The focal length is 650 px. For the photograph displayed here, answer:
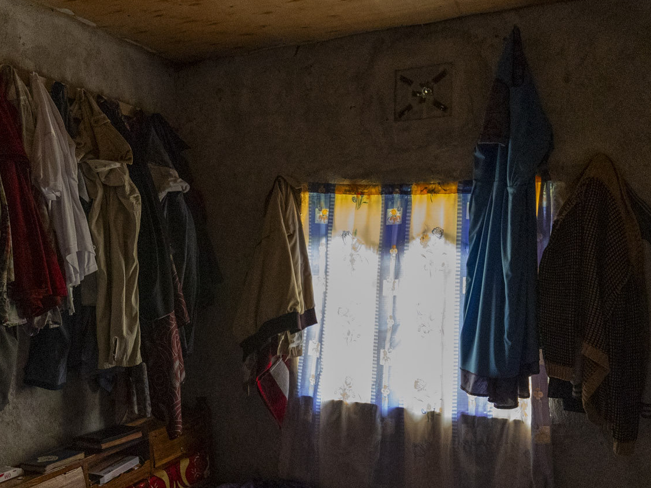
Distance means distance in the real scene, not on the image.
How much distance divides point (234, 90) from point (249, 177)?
0.43m

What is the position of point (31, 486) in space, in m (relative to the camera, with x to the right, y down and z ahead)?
(-0.99, 0.82, 2.06)

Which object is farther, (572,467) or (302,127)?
(302,127)

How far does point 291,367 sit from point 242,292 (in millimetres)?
414

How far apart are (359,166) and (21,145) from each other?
4.69ft

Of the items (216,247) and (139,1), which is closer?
(139,1)

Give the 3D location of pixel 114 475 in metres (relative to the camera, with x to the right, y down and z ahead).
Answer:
(-0.81, 0.89, 2.37)

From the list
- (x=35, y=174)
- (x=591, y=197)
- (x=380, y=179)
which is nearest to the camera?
(x=35, y=174)

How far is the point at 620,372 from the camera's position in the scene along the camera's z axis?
7.50 ft

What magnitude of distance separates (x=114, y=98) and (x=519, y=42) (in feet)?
5.52

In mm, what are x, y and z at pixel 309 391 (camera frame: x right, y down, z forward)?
(-78, 672, 2909)

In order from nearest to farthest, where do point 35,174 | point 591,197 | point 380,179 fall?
point 35,174 < point 591,197 < point 380,179

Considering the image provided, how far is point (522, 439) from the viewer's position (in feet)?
8.40

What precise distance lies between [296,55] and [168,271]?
1.21 metres

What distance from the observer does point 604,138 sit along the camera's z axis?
2571 mm

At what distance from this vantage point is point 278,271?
282 centimetres

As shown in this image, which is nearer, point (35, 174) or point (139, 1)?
point (35, 174)

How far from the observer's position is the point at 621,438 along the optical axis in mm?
2269

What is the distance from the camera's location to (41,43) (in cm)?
249

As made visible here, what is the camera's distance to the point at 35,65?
245 cm

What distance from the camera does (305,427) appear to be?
2.93 metres

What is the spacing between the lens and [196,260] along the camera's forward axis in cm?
285

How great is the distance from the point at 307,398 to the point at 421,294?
72cm
